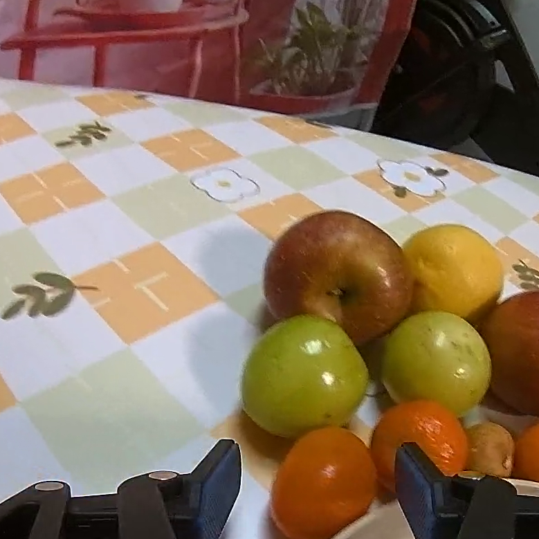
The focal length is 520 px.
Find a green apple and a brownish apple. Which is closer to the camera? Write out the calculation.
Green apple: at (305, 376), depth ≈ 18.5 cm
Brownish apple: at (335, 275), depth ≈ 21.1 cm
Depths: 18.5 < 21.1
Answer: green apple
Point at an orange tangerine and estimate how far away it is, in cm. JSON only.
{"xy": [325, 478], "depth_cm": 16.2}
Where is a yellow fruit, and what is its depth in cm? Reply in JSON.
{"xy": [452, 270], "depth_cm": 23.7}
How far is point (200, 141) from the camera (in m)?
0.363
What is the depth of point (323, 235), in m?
0.212
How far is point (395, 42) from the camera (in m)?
1.151
